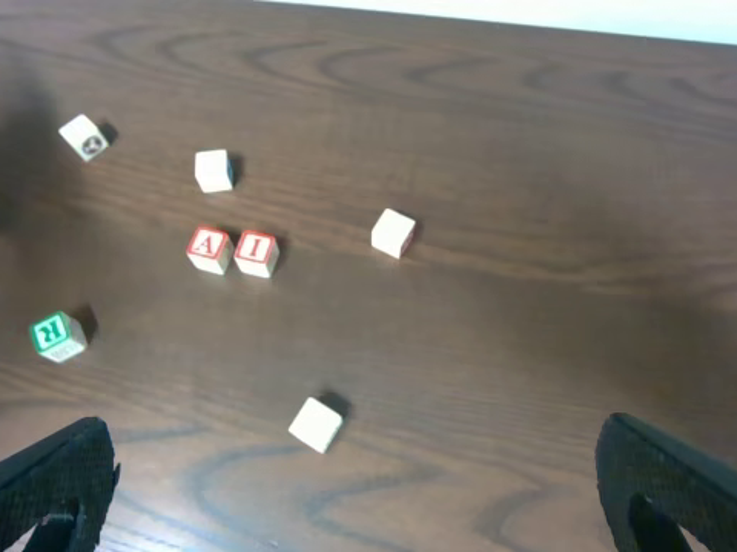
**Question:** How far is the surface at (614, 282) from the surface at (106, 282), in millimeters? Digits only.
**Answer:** 480

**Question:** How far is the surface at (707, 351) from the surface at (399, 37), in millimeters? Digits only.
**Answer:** 469

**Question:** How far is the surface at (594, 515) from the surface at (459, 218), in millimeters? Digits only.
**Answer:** 278

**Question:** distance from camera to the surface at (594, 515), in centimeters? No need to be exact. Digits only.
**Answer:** 39

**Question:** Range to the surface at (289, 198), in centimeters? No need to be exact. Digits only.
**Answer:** 51

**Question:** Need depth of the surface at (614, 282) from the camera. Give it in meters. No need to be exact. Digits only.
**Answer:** 0.47

